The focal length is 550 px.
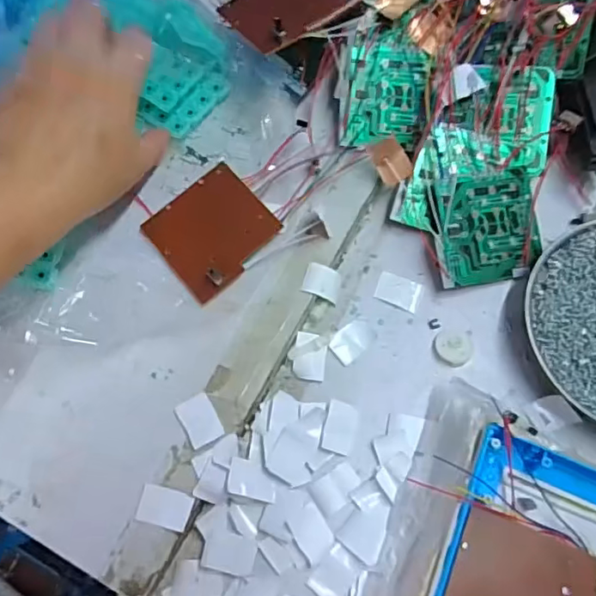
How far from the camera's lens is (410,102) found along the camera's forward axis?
0.386 m

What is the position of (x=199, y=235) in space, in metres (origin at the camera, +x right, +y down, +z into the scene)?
(-0.065, -0.041, 0.364)

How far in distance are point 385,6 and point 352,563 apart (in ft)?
1.157

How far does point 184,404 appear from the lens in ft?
1.085

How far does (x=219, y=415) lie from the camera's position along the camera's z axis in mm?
326

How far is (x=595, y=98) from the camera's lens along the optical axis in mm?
366

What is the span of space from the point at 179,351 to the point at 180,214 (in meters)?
0.094

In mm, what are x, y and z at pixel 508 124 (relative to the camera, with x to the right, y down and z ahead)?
(142, -117, 371)

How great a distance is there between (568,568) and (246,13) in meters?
0.397

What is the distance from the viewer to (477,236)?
1.178 ft

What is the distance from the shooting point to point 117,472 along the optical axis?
318 mm

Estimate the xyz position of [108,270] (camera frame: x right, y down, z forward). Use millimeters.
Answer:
(-124, -18, 363)

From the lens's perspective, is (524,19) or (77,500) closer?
(77,500)

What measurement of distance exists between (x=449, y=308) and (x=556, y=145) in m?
0.139

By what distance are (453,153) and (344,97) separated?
0.084 meters

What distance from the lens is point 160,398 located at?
333 millimetres

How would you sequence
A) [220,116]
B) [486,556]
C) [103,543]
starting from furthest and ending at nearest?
[220,116]
[103,543]
[486,556]

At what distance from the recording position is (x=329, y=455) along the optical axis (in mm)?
327

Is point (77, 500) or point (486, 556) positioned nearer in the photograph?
point (486, 556)

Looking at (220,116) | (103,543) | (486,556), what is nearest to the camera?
(486,556)

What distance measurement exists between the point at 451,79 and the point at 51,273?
293 millimetres

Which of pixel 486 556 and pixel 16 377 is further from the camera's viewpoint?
pixel 16 377

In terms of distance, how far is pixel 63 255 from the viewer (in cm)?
36.6
